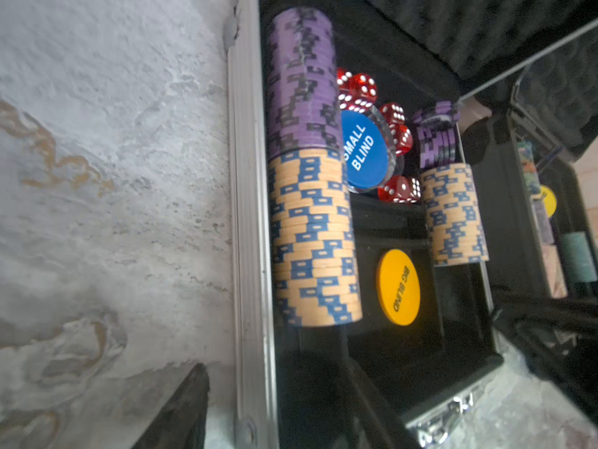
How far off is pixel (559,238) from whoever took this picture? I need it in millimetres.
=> Around 417 millimetres
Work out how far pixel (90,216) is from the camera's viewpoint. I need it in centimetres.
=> Around 8.9 centimetres
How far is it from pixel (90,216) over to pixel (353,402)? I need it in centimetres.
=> Around 11.2 centimetres
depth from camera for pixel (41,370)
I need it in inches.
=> Around 2.9 inches
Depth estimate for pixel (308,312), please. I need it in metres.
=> Around 0.094 metres
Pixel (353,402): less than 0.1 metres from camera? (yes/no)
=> Yes
